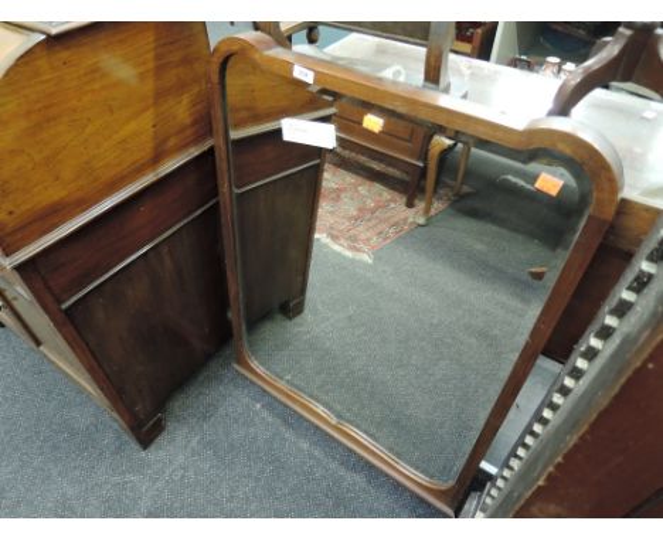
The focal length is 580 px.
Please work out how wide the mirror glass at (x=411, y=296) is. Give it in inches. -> Something like 21 in.
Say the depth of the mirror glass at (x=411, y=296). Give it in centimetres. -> Close to 110 cm.
